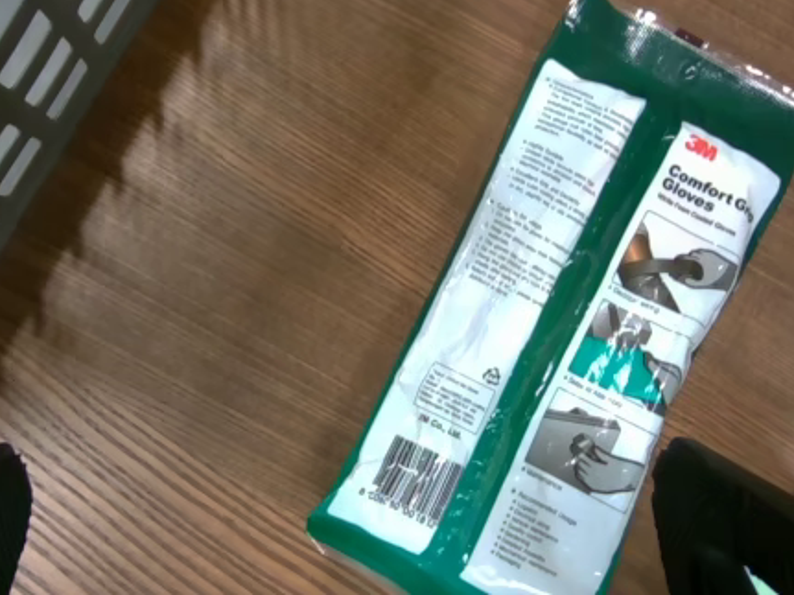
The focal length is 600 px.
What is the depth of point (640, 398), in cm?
27.5
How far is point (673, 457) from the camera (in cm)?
8.8
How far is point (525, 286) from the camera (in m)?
0.278
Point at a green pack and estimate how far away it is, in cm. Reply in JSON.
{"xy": [478, 503], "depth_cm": 27.2}
